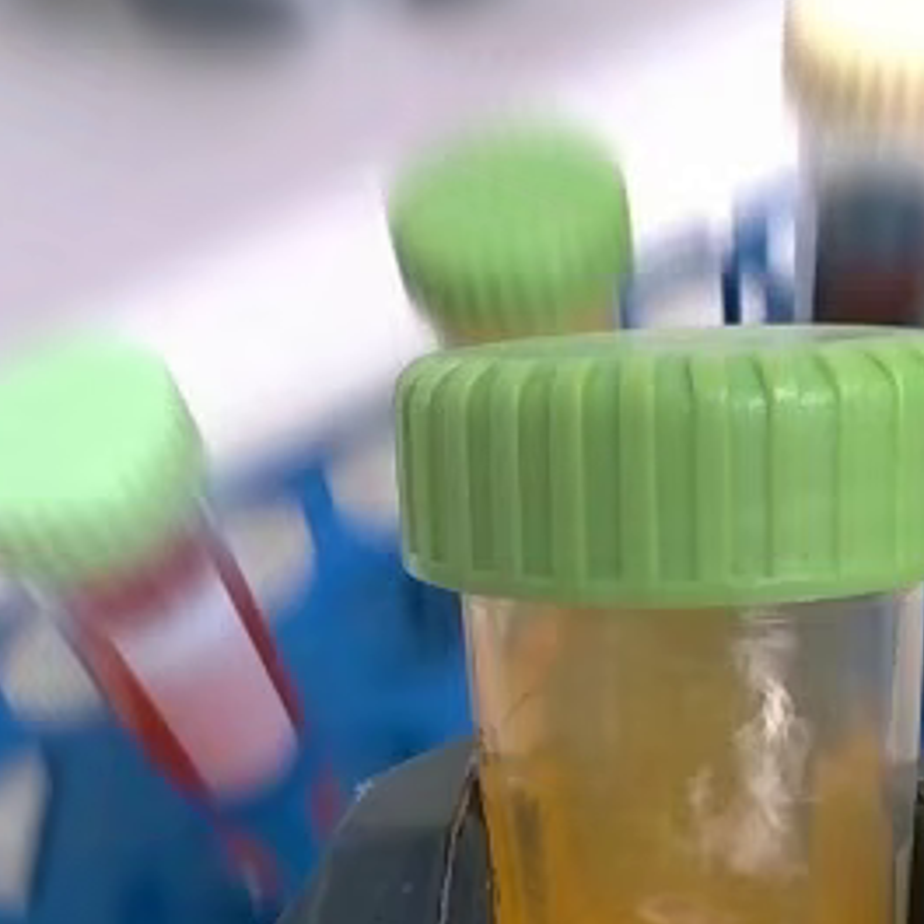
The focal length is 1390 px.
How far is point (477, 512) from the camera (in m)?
0.076
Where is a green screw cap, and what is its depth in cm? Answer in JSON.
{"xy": [512, 225], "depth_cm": 18.4}
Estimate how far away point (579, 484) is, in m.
0.072
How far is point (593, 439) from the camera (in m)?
0.071
